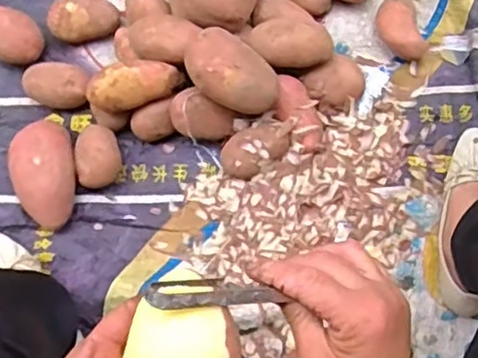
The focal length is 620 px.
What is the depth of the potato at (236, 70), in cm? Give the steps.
Edges: (191, 41), (272, 107)
True size ≈ 13.3 cm
Apparent size = √((272 − 191)² + (107 − 41)²) = 104 px
Distance from the camera = focal length × true size / apparent size = 620 × 13.3 / 104 = 79.3 cm
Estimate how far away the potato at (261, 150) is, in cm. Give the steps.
Edges: (223, 169), (292, 123)
True size ≈ 11.2 cm
Apparent size = √((292 − 223)² + (169 − 123)²) = 83 px
Distance from the camera = focal length × true size / apparent size = 620 × 11.2 / 83 = 83.7 cm
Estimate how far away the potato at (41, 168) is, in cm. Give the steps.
Edges: (39, 120), (52, 230)
True size ≈ 14.6 cm
Apparent size = √((52 − 39)² + (230 − 120)²) = 111 px
Distance from the camera = focal length × true size / apparent size = 620 × 14.6 / 111 = 81.5 cm
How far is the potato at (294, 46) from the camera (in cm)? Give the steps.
Edges: (244, 40), (333, 44)
True size ≈ 11.9 cm
Apparent size = √((333 − 244)² + (44 − 40)²) = 89 px
Distance from the camera = focal length × true size / apparent size = 620 × 11.9 / 89 = 82.9 cm
